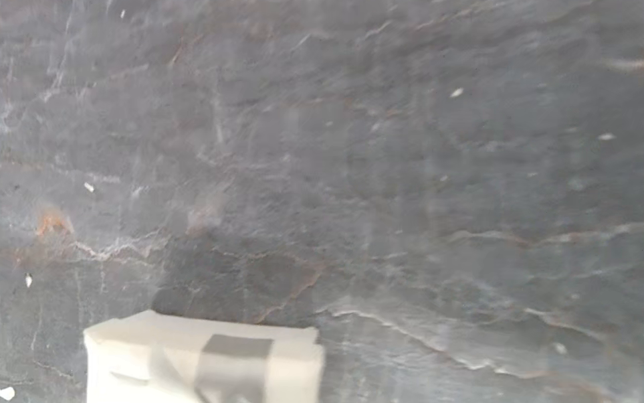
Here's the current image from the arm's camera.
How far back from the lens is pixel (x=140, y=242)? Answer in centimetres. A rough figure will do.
18 centimetres
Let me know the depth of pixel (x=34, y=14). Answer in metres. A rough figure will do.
0.19 metres
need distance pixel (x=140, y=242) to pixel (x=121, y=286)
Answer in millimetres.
21 millimetres
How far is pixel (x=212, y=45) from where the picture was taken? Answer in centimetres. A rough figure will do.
19 centimetres
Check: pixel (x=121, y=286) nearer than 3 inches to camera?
no
